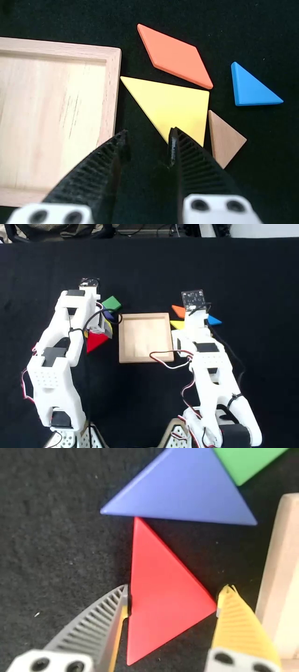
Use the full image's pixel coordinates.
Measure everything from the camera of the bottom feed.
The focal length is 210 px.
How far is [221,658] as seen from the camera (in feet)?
0.24

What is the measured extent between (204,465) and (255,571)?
0.204 ft

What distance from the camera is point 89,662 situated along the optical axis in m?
0.07

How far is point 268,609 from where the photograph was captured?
0.11 meters

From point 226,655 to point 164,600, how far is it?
4.5cm

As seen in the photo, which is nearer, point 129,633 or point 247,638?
point 247,638

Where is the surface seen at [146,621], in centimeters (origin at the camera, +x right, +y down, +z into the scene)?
(0.1, 3.6, 11.9)

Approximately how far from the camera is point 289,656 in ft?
0.45

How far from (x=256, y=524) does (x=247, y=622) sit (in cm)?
4.5

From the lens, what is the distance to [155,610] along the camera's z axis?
0.12m

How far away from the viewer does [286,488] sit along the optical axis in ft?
0.30

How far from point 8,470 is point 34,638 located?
9.6 cm

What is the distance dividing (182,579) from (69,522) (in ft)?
0.20

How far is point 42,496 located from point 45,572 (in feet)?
0.12

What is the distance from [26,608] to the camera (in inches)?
4.69

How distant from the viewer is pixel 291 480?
0.293 ft

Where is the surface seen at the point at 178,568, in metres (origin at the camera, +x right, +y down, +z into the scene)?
(0.017, 0.006, 0.106)

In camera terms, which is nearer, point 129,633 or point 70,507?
point 70,507

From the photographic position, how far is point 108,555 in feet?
0.34

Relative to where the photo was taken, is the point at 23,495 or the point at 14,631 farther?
the point at 14,631

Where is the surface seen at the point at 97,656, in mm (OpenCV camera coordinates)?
(-17, 36, 76)
